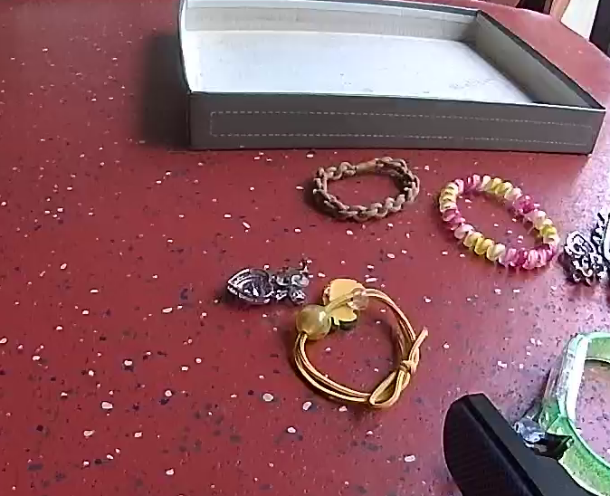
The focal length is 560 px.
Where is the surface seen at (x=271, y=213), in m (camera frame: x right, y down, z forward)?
(-0.017, -0.017, 0.276)

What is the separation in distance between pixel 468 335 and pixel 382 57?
0.946ft

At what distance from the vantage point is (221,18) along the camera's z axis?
17.95 inches

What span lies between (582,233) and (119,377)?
0.839 feet

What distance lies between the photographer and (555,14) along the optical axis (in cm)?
104.2

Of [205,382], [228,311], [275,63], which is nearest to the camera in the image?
[205,382]

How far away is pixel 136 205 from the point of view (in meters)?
0.269

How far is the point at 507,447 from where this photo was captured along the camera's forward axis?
90mm

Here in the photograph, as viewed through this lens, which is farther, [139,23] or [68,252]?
[139,23]

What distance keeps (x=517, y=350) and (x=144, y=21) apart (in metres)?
0.433

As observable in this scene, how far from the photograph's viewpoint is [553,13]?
3.383 feet

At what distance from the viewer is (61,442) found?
0.550ft

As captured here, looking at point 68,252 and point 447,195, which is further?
point 447,195

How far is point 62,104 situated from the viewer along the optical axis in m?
0.342

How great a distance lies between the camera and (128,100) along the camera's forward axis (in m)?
0.353

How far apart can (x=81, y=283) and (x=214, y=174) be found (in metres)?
0.101

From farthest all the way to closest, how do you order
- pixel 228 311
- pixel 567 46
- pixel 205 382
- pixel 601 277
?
1. pixel 567 46
2. pixel 601 277
3. pixel 228 311
4. pixel 205 382

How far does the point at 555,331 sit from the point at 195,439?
0.163 m

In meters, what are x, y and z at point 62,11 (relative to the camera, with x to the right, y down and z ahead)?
(-0.240, -0.244, 0.496)

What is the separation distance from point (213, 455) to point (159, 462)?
0.058ft

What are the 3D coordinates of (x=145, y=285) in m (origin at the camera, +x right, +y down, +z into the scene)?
(-0.067, 0.016, 0.229)

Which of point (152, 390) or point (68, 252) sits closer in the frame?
point (152, 390)

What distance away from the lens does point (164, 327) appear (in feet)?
0.700
